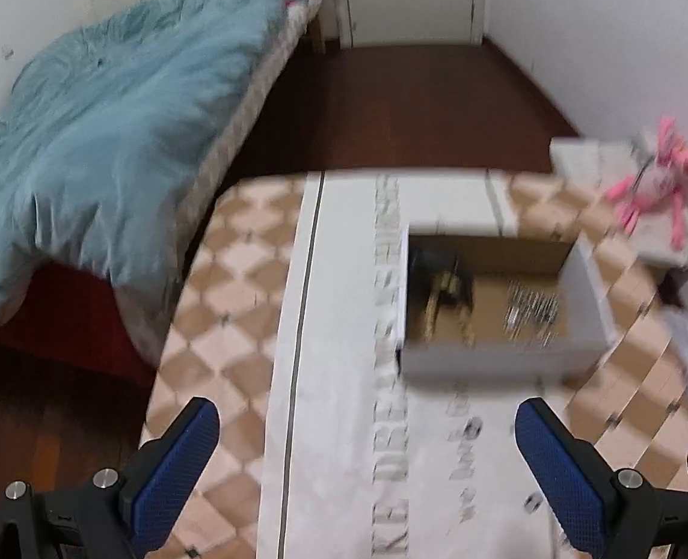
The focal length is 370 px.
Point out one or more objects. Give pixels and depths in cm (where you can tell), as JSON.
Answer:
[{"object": "wooden bead bracelet", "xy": [441, 300]}, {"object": "ring", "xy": [474, 428]}, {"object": "blue duvet", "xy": [80, 156], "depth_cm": 36.9}, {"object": "open cardboard box", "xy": [489, 360], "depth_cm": 26.7}]

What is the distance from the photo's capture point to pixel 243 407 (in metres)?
0.313

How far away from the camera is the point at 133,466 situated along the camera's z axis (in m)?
0.070

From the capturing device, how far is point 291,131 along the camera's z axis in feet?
4.645

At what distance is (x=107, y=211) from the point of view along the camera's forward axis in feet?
1.201

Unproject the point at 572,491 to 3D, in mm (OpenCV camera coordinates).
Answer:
(53, 50, 64)

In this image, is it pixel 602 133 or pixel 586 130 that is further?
pixel 586 130

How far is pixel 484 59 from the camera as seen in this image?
1.798 m

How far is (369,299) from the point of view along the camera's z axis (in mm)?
369

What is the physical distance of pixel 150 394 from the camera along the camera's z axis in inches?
31.67

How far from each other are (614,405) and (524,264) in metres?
0.170

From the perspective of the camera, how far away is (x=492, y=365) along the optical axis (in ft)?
0.906

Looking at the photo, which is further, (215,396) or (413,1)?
(413,1)

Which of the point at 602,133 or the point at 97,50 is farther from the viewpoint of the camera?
the point at 97,50

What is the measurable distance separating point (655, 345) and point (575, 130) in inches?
48.50

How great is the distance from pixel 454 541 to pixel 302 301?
26.8cm

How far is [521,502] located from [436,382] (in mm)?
131

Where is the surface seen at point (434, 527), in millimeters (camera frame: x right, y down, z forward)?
(68, 192, 233)
